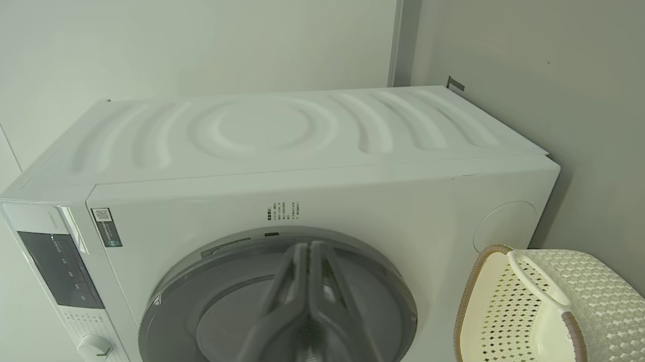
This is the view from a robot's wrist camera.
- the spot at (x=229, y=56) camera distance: 880 mm
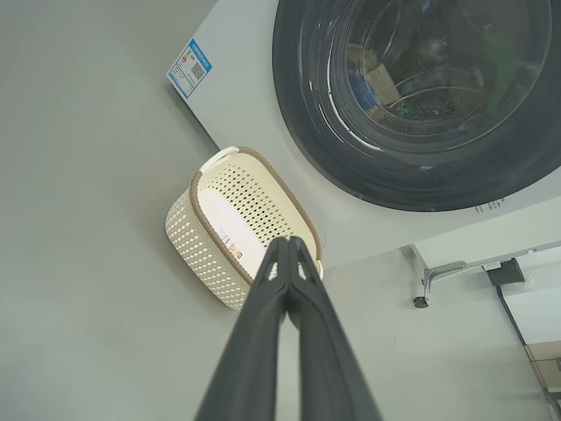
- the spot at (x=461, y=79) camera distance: 434 mm
